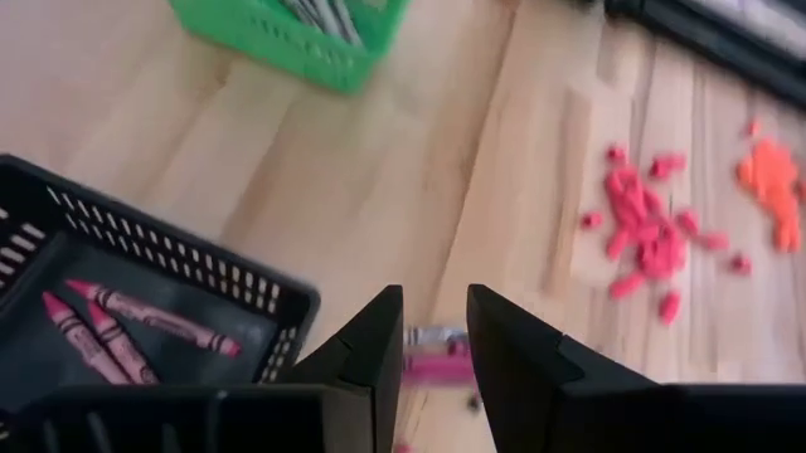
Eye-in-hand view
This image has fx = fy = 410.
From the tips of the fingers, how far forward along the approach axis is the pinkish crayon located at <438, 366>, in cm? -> 10.3 centimeters
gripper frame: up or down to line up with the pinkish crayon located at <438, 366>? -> down
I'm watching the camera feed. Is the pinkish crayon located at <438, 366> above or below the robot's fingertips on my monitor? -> below
